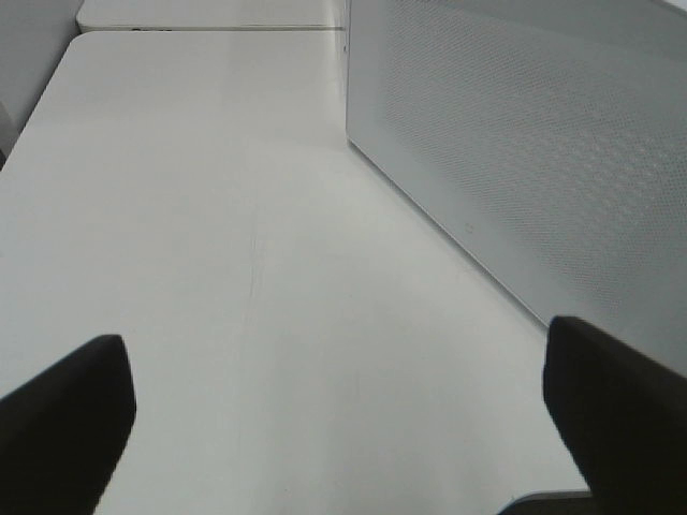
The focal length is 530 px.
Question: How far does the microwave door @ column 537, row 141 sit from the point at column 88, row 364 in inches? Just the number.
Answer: 11.8

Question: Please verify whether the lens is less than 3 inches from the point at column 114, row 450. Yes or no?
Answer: No.

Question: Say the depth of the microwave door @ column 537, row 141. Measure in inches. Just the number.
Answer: 13.2

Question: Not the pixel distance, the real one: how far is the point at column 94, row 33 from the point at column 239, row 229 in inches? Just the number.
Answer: 15.8

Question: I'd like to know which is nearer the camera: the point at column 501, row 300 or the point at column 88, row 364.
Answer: point at column 88, row 364

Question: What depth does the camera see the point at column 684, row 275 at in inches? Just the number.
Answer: 11.3

